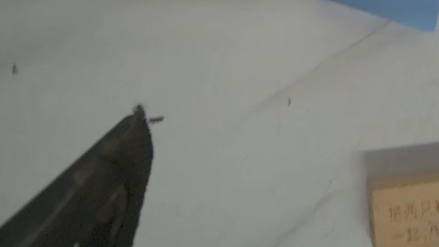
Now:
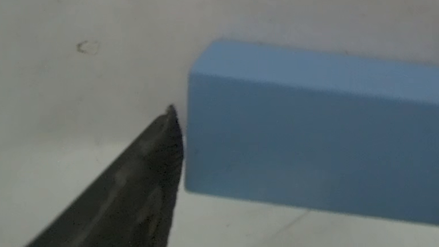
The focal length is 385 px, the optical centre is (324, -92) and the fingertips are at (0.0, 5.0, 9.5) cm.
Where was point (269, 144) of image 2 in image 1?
out of view
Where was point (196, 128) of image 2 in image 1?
out of view
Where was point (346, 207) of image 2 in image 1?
[389, 16]
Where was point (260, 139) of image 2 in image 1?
out of view
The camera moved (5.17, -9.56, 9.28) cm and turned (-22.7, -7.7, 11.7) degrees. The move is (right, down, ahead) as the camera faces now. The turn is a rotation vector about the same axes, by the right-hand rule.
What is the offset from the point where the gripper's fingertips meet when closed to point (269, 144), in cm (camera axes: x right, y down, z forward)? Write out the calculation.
Same point in image 1: out of view, so can't triangulate
Depth ≈ 8.2 cm
Right of the camera ≈ -1.2 cm
Down from the camera ≈ 4.7 cm
From the fingertips = (right, down, depth) - fingertips = (-1.2, 4.7, 8.2) - (0.0, 5.0, 9.5) = (-1.2, -0.3, -1.3) cm
Would the fingertips close on that exact spot? yes
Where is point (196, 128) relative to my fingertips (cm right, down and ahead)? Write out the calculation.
Same point in image 1: out of view, so can't triangulate
Depth ≈ 8.1 cm
Right of the camera ≈ -2.7 cm
Down from the camera ≈ 4.3 cm
From the fingertips = (right, down, depth) - fingertips = (-2.7, 4.3, 8.1) - (0.0, 5.0, 9.5) = (-2.7, -0.7, -1.4) cm
Would the fingertips close on that exact spot? maybe
